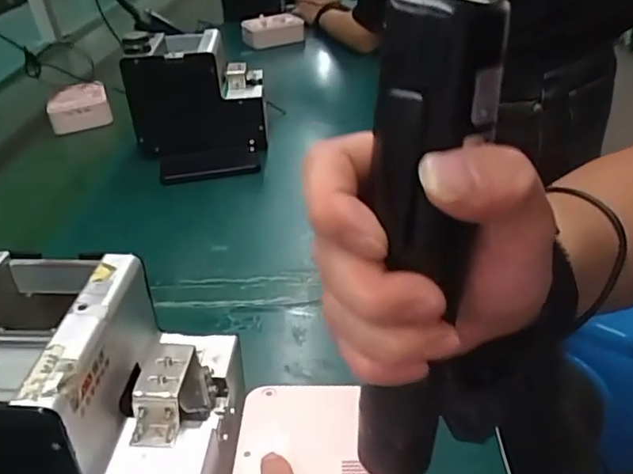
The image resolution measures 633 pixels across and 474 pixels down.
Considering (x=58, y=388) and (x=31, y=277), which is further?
(x=31, y=277)

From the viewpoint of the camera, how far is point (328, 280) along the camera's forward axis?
0.206 metres

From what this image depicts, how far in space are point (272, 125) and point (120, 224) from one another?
279mm

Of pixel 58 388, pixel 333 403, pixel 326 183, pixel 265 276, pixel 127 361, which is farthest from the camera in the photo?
pixel 265 276

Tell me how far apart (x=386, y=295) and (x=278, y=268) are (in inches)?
16.10

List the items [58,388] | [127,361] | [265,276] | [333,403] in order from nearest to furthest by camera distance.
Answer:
[58,388], [127,361], [333,403], [265,276]

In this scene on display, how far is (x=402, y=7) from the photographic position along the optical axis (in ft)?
0.551

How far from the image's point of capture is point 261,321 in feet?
1.739

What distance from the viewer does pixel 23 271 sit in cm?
37.3

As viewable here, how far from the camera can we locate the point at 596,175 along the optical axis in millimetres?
367

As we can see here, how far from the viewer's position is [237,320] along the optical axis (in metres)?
0.533

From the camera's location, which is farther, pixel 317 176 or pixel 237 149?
pixel 237 149

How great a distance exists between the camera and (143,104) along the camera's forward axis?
78.6 cm

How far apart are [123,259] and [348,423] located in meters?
0.185

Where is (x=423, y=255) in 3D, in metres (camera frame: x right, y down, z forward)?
(0.036, 0.006, 0.197)

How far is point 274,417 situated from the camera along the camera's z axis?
39.4 cm

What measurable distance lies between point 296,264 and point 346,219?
0.415 metres

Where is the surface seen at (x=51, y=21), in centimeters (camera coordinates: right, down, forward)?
(-69.6, -56.7, 154.1)

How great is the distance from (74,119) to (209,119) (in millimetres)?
306

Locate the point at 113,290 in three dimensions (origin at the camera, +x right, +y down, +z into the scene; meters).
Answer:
(-0.117, 0.031, 0.338)

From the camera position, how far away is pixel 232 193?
87.0 centimetres

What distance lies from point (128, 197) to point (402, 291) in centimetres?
73.0
